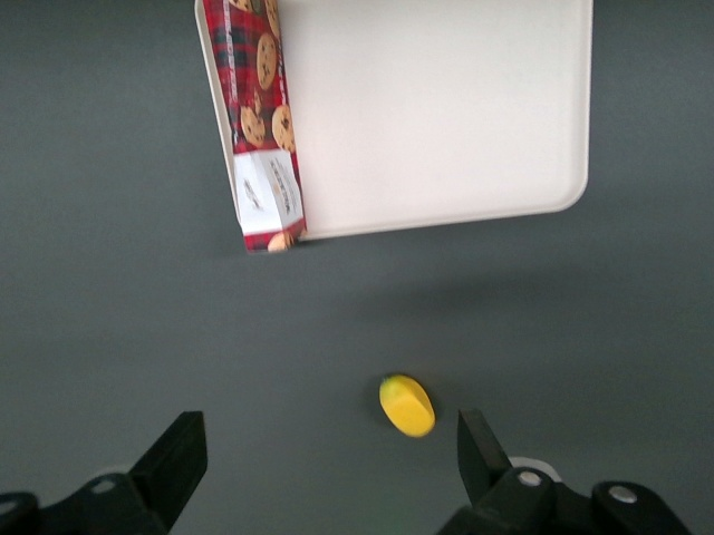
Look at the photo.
> How far apart, point to point, are point (581, 407) and point (417, 465) (centimeters)?
The actual distance between point (581, 407) and point (417, 465) is close to 22.6 cm.
> From this vantage point, how far off is point (86, 279) (centimeters)?
In this image, the depth of point (86, 279) is roughly 51.8 cm.
> Let me know whether point (256, 317) is farther from the camera than 20 cm. True or false?
true
> Distance, point (113, 388) to point (256, 317) (centimeters)?
The actual distance between point (113, 388) and point (256, 317) is close to 22.4 cm.
